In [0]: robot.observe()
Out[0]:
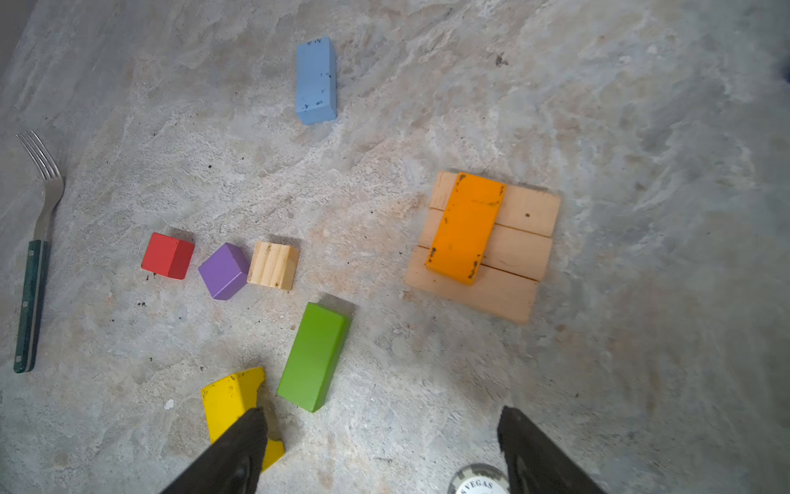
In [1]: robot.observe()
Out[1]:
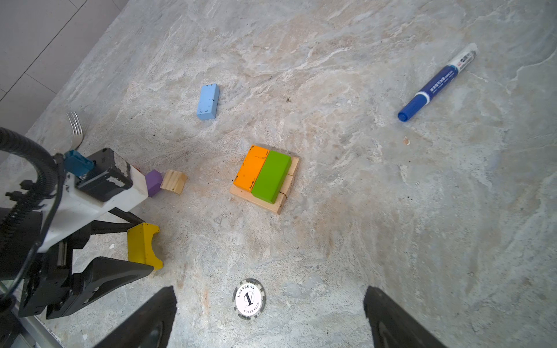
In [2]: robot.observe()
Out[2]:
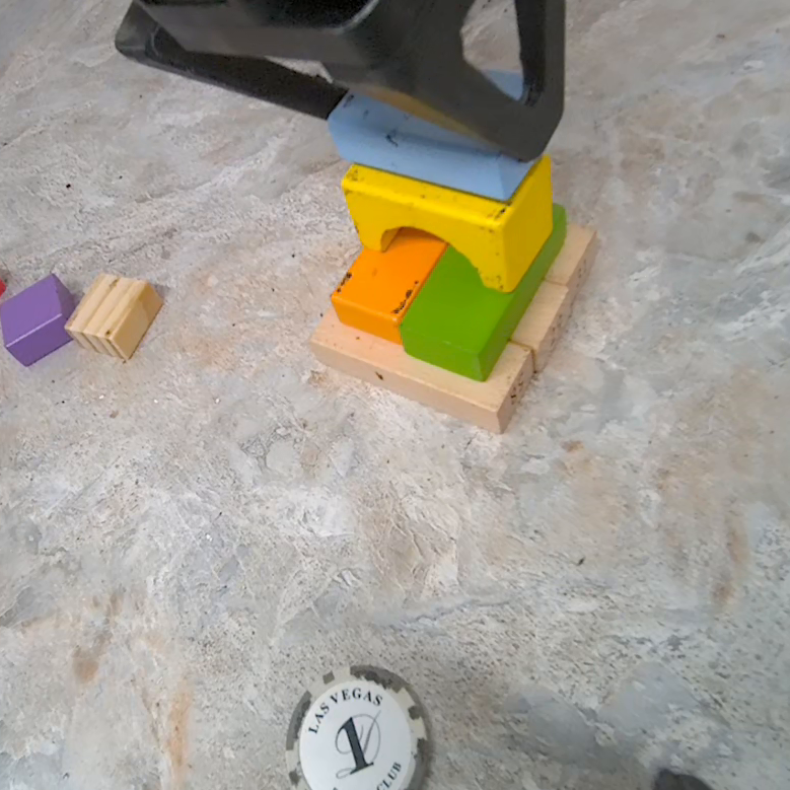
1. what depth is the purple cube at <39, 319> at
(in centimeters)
roughly 30.5 cm
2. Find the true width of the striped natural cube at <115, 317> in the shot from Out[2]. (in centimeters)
roughly 3.3 cm
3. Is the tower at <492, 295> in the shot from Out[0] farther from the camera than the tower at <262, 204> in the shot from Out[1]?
no
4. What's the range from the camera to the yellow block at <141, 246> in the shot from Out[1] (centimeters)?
roughly 25.7 cm
